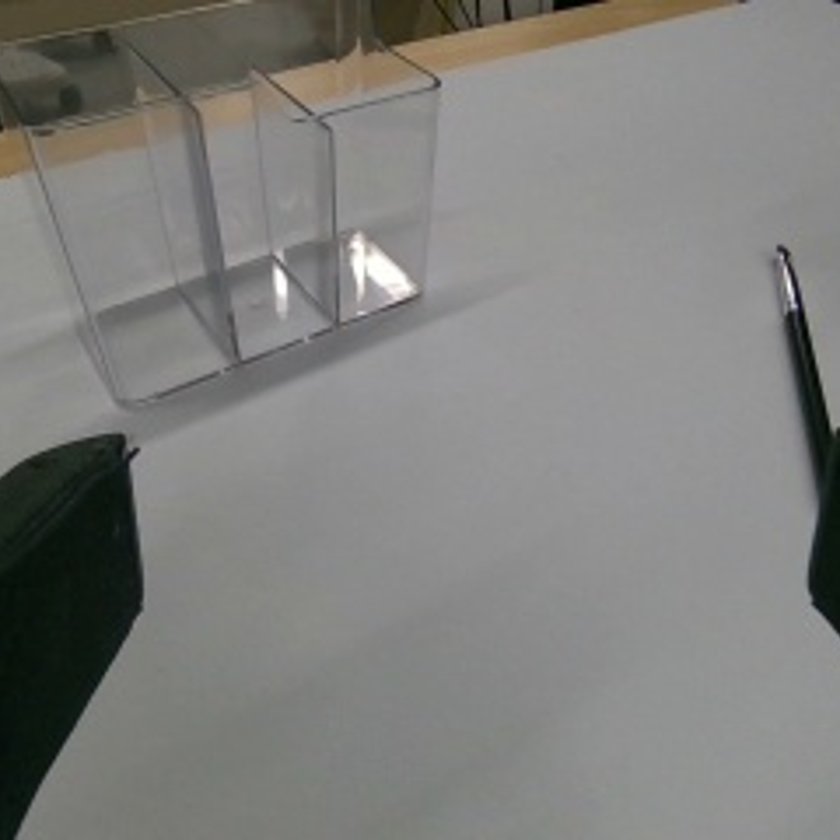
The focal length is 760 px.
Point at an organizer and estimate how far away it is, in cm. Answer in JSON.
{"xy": [229, 134], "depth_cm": 21.5}
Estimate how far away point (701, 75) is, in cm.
47.4
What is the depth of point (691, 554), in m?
0.225
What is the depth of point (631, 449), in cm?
25.3
